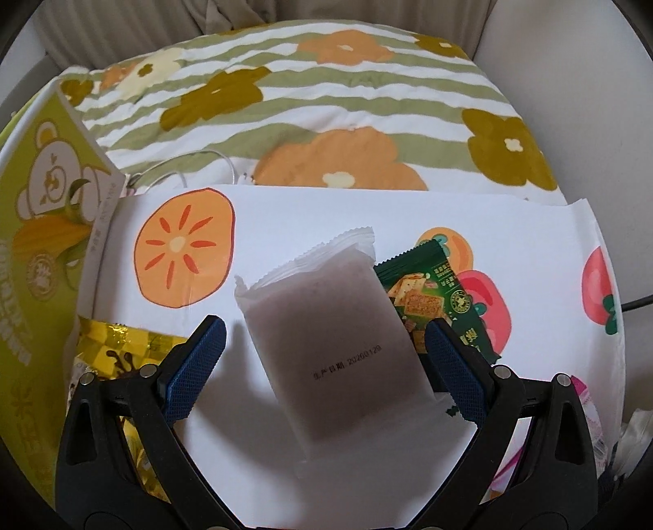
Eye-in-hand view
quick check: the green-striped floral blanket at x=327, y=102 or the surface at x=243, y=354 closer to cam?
surface at x=243, y=354
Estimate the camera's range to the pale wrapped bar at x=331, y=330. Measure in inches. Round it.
4
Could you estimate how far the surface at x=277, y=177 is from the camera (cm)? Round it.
36
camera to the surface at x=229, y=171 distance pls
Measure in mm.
351
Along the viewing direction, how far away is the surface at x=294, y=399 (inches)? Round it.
3
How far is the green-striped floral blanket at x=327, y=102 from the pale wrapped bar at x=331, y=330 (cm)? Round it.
47
